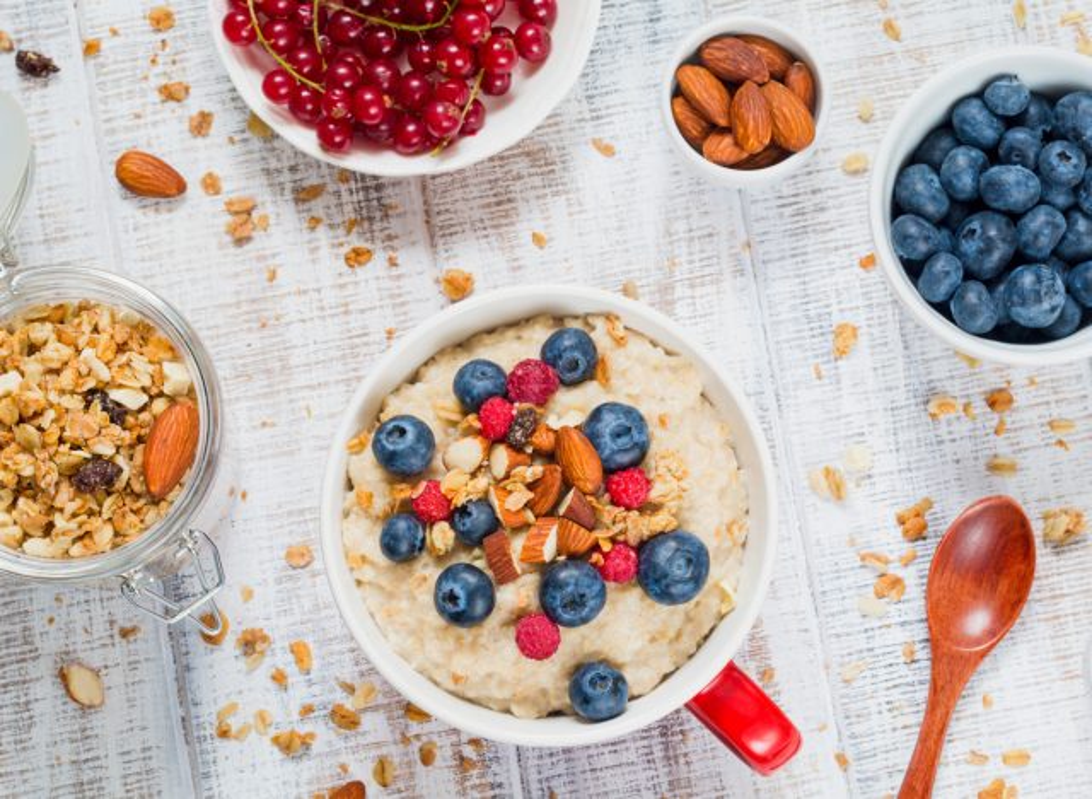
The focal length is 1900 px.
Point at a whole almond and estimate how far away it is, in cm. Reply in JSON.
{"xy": [171, 448], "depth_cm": 55.8}
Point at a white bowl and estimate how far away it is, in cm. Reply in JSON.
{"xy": [714, 391], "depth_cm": 54.8}
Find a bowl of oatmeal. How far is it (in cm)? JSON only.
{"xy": [555, 523], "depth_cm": 51.9}
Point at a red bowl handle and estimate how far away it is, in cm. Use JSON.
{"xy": [746, 721], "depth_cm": 54.3}
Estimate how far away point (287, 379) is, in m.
0.60
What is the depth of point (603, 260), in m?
0.60
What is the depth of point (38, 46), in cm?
60.4
